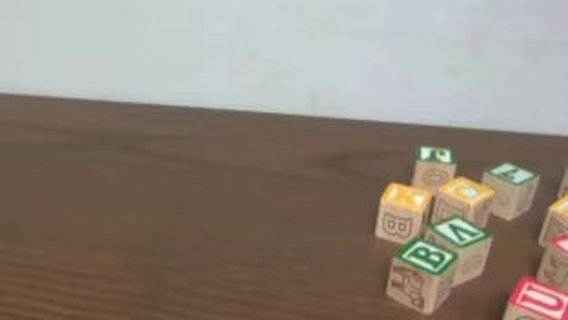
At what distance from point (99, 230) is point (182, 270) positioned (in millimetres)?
81

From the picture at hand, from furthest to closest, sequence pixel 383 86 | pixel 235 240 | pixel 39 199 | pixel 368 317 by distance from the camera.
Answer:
pixel 383 86 > pixel 39 199 > pixel 235 240 > pixel 368 317

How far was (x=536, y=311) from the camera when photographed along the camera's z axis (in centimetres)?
32.7

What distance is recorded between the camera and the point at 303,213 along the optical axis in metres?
0.459

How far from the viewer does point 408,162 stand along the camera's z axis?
0.544 metres

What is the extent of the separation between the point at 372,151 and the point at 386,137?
0.124ft

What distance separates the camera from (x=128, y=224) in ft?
1.409

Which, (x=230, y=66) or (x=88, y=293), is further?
(x=230, y=66)

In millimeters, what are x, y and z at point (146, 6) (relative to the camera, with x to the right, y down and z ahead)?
(-141, -155, 601)

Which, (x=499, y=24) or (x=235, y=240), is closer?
(x=235, y=240)

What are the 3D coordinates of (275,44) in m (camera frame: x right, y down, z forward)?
(-0.010, -0.114, 0.605)

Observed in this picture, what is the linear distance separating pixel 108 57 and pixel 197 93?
0.104m

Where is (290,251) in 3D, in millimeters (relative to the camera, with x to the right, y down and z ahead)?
(3, 64, 413)

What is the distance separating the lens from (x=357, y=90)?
2.025 feet

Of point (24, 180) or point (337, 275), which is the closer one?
point (337, 275)

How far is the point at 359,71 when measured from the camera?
0.608 meters

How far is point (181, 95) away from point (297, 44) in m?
0.136

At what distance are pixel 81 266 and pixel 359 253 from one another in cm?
19.1

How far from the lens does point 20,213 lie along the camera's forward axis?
17.18 inches

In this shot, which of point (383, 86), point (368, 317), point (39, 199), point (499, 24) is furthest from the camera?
point (383, 86)

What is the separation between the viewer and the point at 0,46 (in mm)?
637

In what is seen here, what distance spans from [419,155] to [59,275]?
0.951 feet

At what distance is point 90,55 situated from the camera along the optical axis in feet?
2.067
